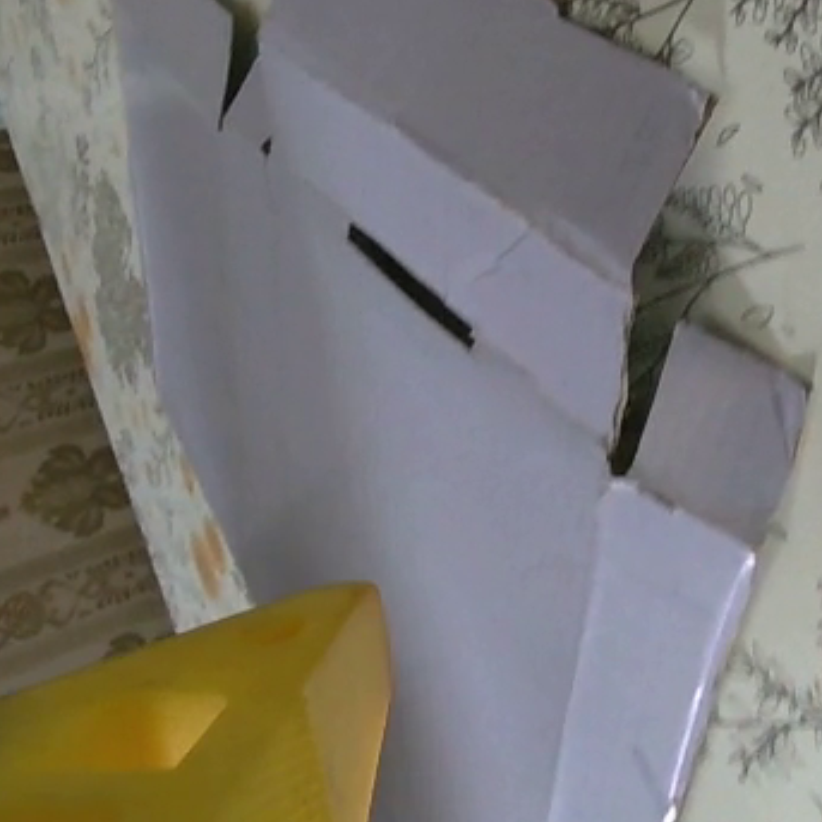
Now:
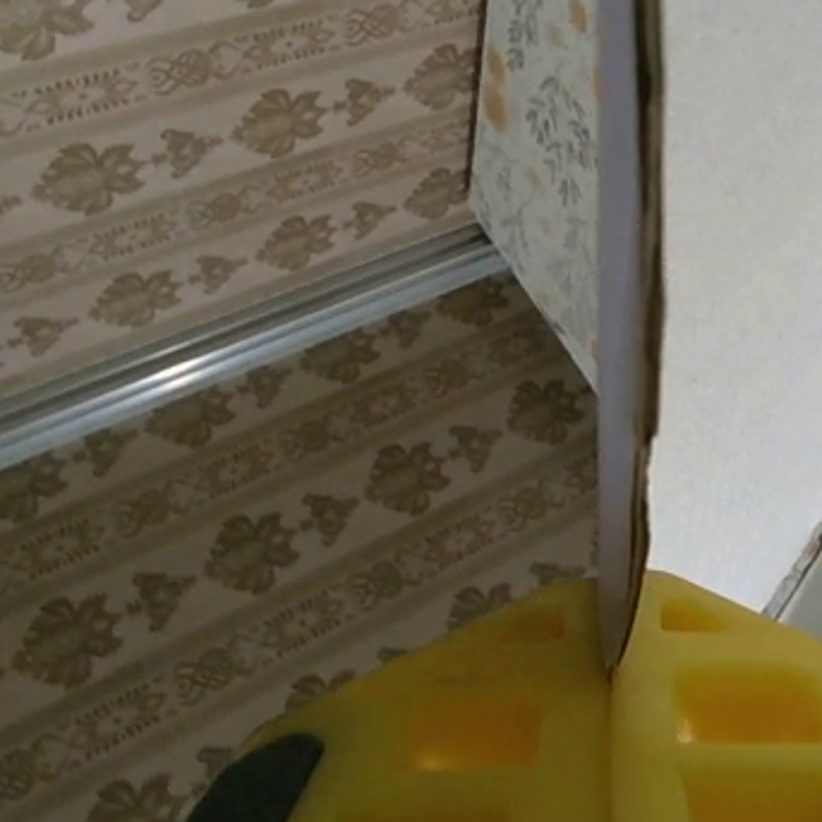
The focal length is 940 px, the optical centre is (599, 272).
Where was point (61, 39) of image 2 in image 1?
out of view
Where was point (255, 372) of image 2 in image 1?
out of view
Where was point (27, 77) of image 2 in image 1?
out of view
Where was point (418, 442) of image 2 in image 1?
out of view
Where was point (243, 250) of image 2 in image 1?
out of view
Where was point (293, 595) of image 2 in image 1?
out of view
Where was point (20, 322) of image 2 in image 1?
out of view
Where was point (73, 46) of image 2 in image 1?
out of view
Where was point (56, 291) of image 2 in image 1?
out of view
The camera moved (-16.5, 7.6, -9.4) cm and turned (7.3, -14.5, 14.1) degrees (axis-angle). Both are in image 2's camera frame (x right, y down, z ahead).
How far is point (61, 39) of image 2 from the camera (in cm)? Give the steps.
In image 1: out of view, so can't triangulate
Estimated depth ≈ 54.8 cm
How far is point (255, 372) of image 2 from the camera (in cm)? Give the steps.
In image 1: out of view, so can't triangulate
Estimated depth ≈ 82.8 cm
